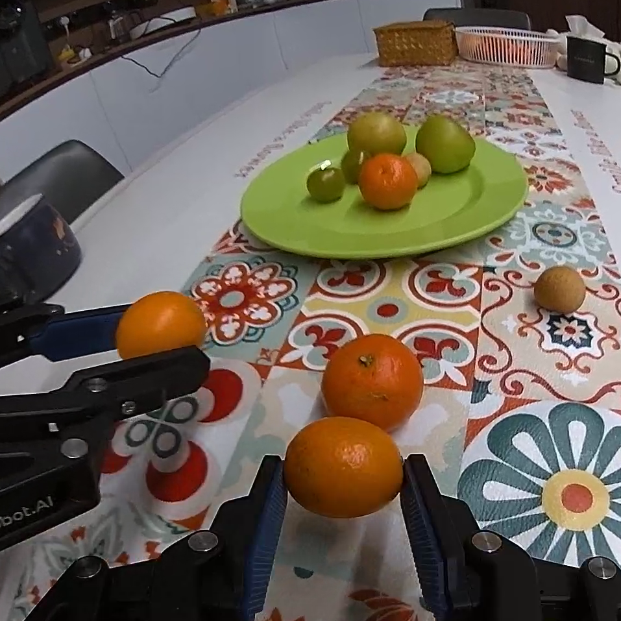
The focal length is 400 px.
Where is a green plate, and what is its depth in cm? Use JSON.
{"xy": [494, 204], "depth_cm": 23.8}
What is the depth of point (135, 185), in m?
0.458
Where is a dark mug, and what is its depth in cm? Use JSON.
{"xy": [33, 243], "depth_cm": 27.3}
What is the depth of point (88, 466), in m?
0.077
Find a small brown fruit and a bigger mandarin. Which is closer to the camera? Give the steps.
Small brown fruit: pixel (560, 287), depth ≈ 17.9 cm
Bigger mandarin: pixel (372, 381), depth ≈ 14.8 cm
Depths: 14.8 < 17.9
Closer: bigger mandarin
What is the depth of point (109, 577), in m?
0.062
